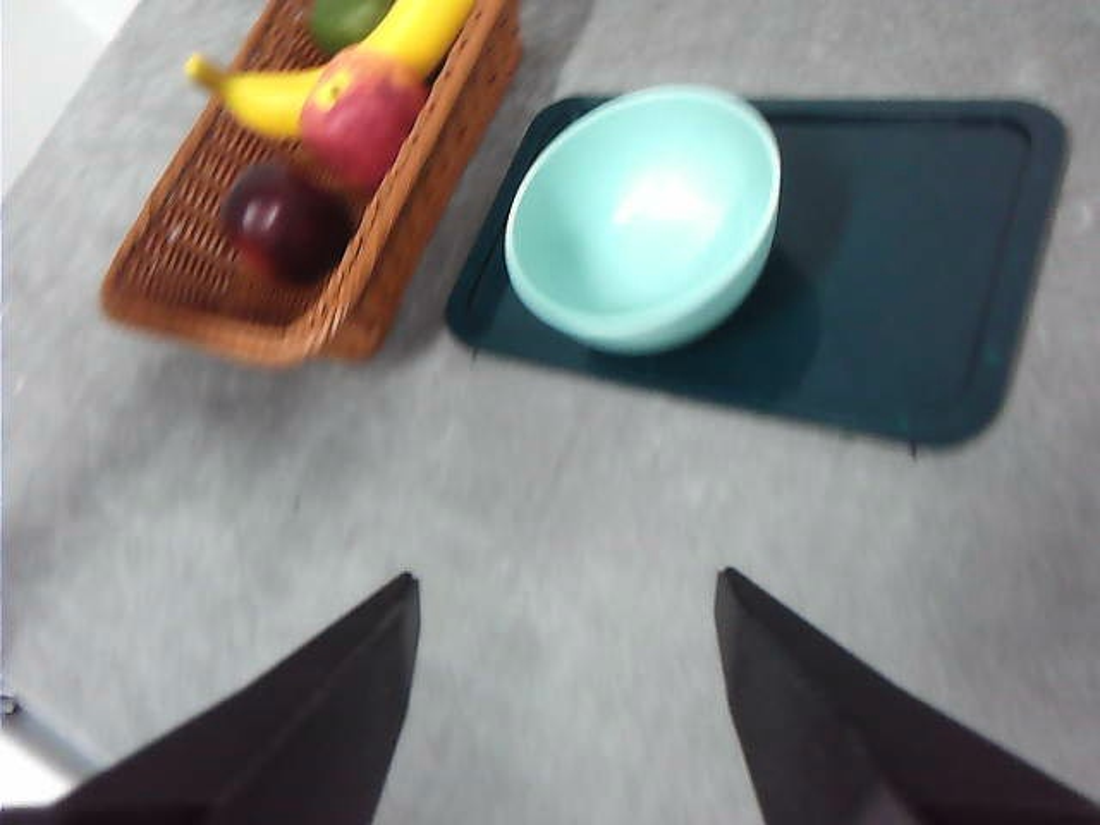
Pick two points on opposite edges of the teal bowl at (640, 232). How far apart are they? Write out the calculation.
Actual size ≈ 12.1 cm
Edge pixels: (584, 341), (709, 90)
Size in pixels = √((709 − 584)² + (341 − 90)²) = 280 px
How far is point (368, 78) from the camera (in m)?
0.418
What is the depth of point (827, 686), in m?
0.085
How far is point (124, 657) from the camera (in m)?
0.417
